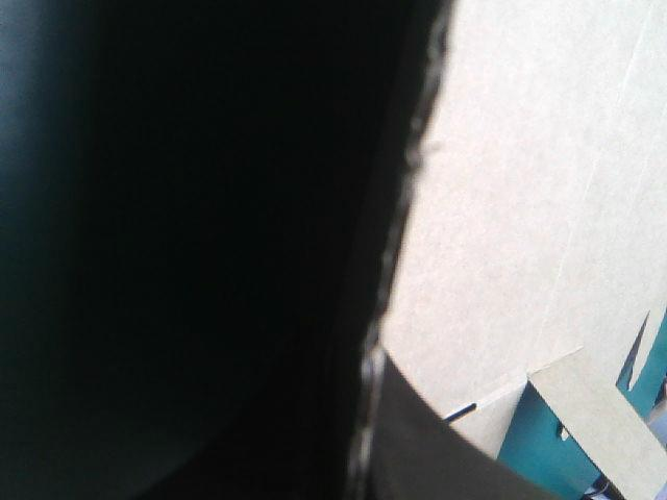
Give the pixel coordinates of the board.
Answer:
(521, 208)

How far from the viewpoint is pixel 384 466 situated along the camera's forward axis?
0.212 feet

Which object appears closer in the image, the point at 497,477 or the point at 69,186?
the point at 497,477

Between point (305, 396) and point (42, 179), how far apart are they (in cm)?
5.6

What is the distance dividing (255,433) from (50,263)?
48 millimetres

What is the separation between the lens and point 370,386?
0.087 metres

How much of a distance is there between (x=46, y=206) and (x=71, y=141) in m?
0.012

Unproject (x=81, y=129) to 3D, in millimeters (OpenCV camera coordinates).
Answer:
(-41, -16, 87)

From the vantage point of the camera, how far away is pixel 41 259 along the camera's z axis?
89 millimetres

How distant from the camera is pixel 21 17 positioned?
7.6 cm

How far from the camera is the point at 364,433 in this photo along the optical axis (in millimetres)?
74

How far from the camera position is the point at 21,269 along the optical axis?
8.7 cm

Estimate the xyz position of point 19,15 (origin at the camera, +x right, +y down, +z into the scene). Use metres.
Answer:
(-0.045, -0.031, 0.076)

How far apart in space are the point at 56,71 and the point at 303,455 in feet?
0.224

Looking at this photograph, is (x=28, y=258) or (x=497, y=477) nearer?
(x=497, y=477)

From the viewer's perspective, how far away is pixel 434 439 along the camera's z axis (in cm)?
7.2

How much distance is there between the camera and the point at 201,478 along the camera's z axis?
0.062m
